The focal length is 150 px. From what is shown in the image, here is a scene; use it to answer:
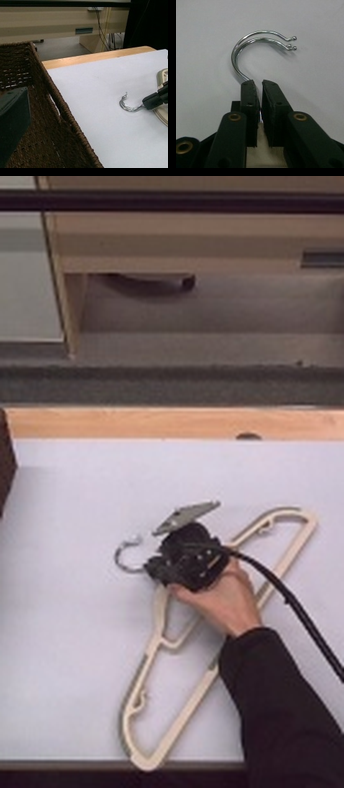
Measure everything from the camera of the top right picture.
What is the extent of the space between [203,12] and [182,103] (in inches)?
4.10

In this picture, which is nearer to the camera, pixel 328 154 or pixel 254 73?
pixel 328 154

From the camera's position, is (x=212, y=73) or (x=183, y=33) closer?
(x=212, y=73)

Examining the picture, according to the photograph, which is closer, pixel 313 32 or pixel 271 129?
pixel 271 129

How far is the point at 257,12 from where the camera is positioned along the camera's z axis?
157 millimetres

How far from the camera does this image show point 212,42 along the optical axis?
0.14 meters

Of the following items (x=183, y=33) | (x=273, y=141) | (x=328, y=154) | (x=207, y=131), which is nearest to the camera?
(x=328, y=154)

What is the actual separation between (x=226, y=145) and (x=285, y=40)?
113mm

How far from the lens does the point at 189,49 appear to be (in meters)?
0.14

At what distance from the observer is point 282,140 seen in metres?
0.07

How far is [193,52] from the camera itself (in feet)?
0.44

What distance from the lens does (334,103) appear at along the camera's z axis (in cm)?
11.4

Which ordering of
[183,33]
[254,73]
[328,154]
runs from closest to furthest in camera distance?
1. [328,154]
2. [254,73]
3. [183,33]

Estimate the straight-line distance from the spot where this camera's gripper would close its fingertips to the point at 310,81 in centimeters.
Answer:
4.3

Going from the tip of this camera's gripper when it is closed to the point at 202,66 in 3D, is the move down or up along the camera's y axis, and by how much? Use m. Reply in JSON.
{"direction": "up", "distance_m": 0.022}

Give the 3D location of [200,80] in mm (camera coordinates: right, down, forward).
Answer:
(-50, -3, 123)

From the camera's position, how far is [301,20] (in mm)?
151

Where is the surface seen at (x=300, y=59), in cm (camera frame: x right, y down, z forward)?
(3.3, -2.0, 13.1)

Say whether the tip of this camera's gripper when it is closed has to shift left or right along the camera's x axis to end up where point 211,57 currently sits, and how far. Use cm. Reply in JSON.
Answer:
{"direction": "left", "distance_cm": 4.2}

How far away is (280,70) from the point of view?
12.6cm

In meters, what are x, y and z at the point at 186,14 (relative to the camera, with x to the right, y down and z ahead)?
(-0.080, -0.076, 0.158)

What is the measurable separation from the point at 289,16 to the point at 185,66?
0.11 metres

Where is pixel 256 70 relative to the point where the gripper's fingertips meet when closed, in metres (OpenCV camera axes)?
(-0.001, -0.018, 0.014)

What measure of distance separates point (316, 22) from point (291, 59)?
1.95 inches

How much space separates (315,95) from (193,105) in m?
0.09

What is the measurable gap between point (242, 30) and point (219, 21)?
0.092 feet

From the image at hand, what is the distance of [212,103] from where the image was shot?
0.11 m
